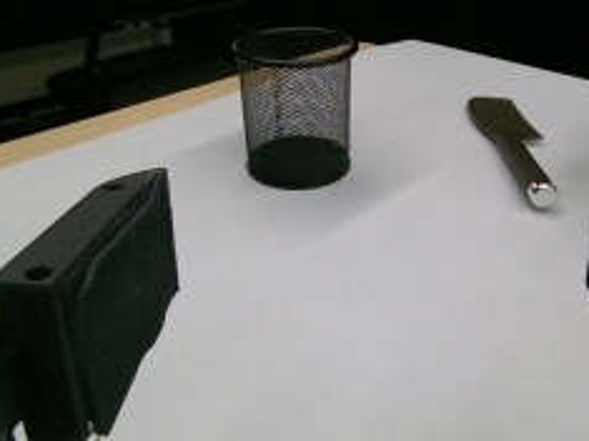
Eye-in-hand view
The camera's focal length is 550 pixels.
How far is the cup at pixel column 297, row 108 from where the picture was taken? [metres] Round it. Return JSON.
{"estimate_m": 0.37}

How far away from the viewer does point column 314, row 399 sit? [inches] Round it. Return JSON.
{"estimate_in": 10}

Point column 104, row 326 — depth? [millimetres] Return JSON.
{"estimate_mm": 81}

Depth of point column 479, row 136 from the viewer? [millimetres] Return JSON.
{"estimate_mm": 478}

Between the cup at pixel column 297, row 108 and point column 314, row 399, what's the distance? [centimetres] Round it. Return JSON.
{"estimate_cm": 20}

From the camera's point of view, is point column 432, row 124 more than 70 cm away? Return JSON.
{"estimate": false}

